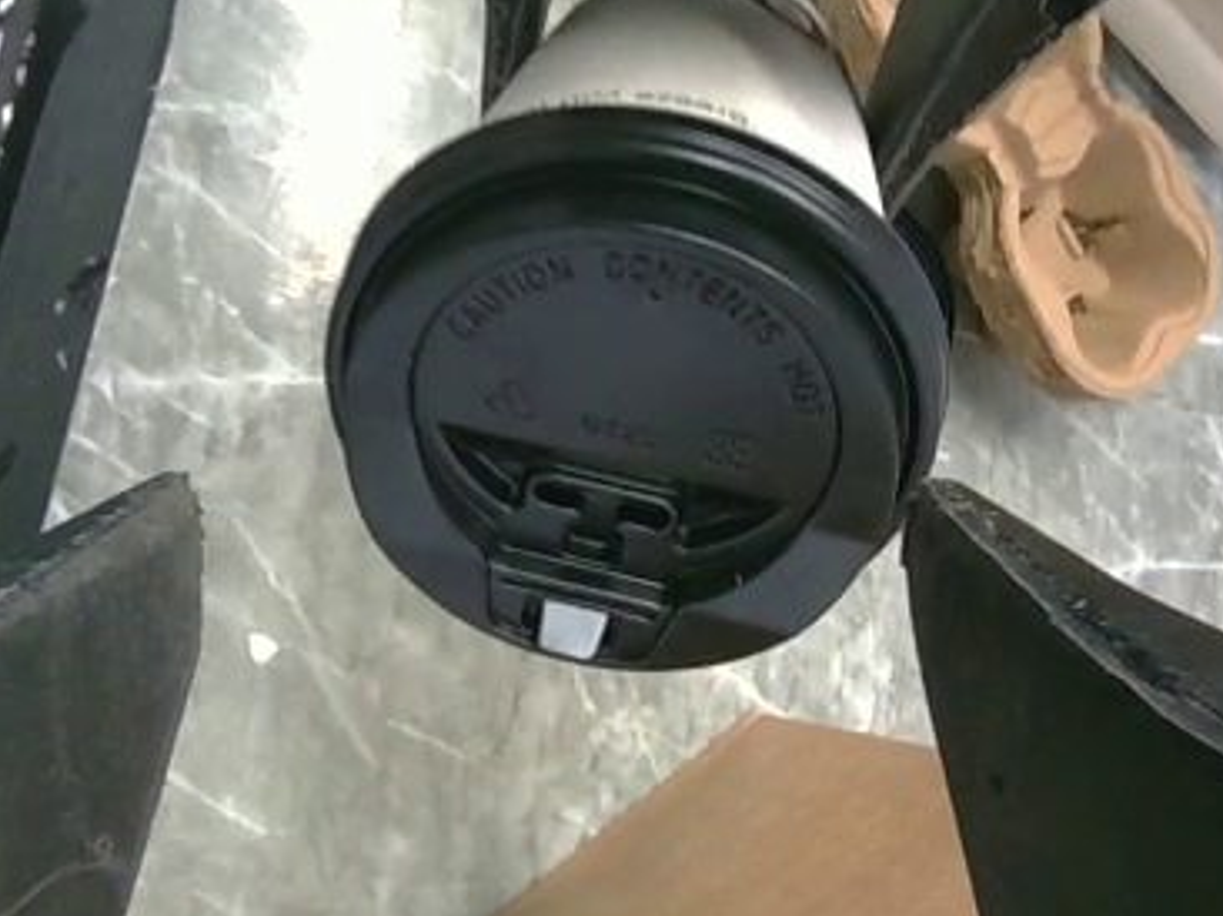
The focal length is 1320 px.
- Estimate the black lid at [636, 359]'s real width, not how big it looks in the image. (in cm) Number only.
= 8.2
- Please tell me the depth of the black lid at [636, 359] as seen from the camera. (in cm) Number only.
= 17.2
